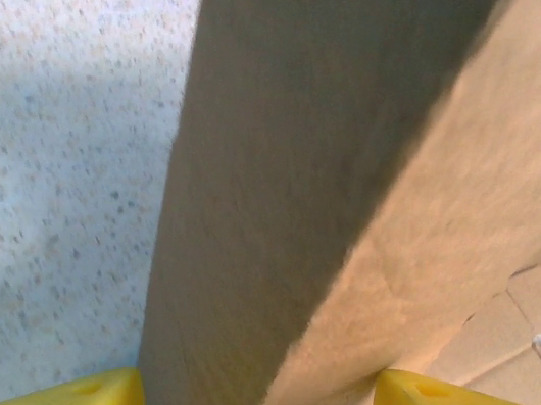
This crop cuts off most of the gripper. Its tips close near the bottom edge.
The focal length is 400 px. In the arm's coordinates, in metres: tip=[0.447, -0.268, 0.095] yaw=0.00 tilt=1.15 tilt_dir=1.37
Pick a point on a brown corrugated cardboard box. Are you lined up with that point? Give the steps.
Brown corrugated cardboard box: at (374, 162)
Where the gripper would land if lowered vertically: (258, 390)
Offset right in the image ≈ -0.019 m, ignoring height (the point only appears right of the landing spot because of the viewpoint)
Offset up in the image ≈ 0.003 m
Image right, in the arm's axes = (cos(yaw), sin(yaw)) = (cos(0.00), sin(0.00)) = (1.000, 0.000)
Image up, in the arm's axes = (-sin(yaw), cos(yaw)) = (0.000, 1.000)
Move = offset right × image right + offset up × image up = -0.019 × (1.000, 0.000) + 0.003 × (0.000, 1.000) = (-0.019, 0.003) m
New position = tip + move = (0.447, -0.268) + (-0.019, 0.003) = (0.428, -0.265) m
Distance to move = √((-0.019)² + 0.003²) = 0.019 m
Lined up (within 0.02 m)? 0.019 < 0.02, so yes
